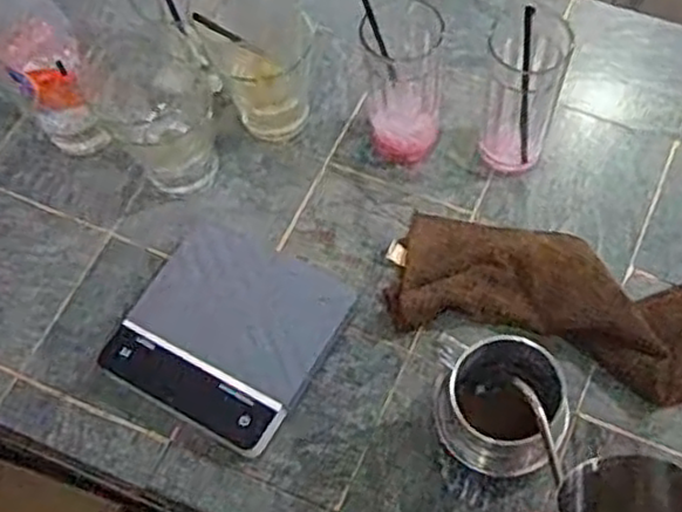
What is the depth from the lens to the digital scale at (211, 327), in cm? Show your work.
Opposite edges: (283, 253), (181, 417)
True size across the view: about 16.0 cm
Size in pixels = sqrt((283 - 181)^2 + (417 - 253)^2) = 193 px
Focal length: about 790 px
Distance from the camera = focal length * true size / size in pixels = 790 * 16.0 / 193 = 65.5 cm
